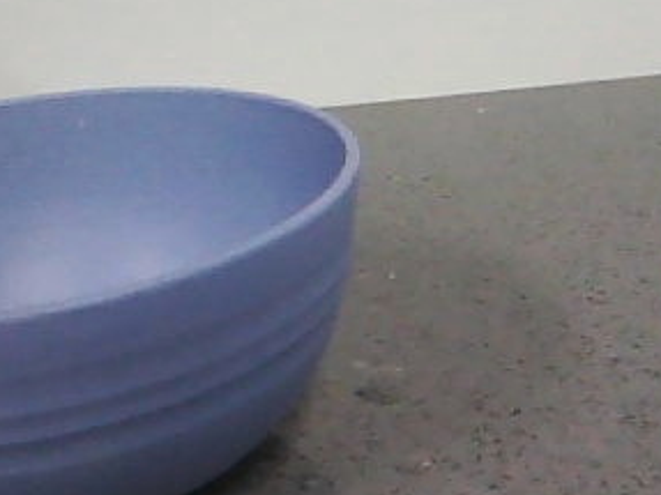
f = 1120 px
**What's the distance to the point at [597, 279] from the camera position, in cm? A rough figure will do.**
Depth: 35 centimetres.

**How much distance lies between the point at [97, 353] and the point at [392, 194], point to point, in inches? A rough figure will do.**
Approximately 10 inches.

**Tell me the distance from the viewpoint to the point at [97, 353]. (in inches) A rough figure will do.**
8 inches from the camera.

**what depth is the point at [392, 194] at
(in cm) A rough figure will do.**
44 centimetres from the camera.

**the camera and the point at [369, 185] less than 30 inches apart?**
yes

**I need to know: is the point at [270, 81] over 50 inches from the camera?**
no

